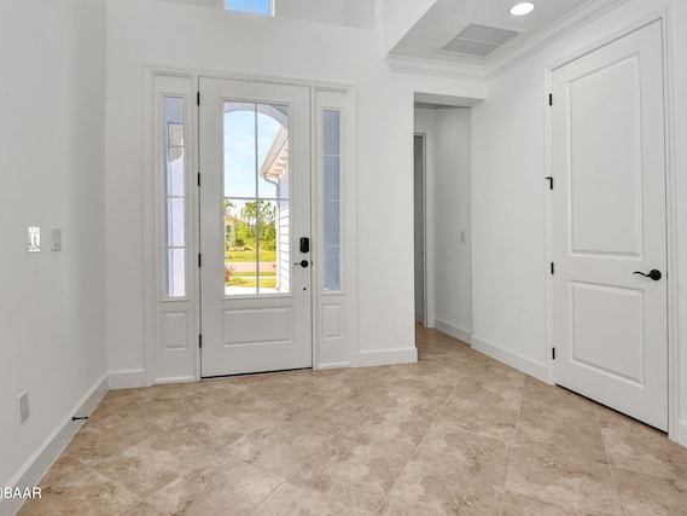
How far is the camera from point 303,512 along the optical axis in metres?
1.60

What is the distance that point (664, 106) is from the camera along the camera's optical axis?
2276 mm

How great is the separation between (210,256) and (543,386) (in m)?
2.80

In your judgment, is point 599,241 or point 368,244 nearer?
point 599,241

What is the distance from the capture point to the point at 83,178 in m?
2.45

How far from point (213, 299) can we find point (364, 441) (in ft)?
5.43

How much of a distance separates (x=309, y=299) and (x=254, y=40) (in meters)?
2.19

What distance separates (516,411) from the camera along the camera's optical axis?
2601 millimetres

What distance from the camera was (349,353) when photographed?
11.4 ft

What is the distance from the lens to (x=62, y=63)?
213cm

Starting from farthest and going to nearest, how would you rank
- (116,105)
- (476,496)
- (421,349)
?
(421,349), (116,105), (476,496)

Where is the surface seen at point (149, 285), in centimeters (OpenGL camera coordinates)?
(-151, -22, -296)

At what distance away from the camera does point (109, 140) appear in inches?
113

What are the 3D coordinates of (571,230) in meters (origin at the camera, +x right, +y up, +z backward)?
(1.67, 0.20, -2.91)

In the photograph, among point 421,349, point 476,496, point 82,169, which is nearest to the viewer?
point 476,496

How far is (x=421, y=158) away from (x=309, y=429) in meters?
3.71

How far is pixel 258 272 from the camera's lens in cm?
325

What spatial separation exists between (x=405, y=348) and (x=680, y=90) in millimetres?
2592

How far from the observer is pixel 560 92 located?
9.70 feet

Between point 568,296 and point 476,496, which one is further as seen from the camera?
point 568,296

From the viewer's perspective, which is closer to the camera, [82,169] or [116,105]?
[82,169]

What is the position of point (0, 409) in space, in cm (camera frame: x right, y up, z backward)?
(-137, -60, -150)

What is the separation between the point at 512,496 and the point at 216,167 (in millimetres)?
2846
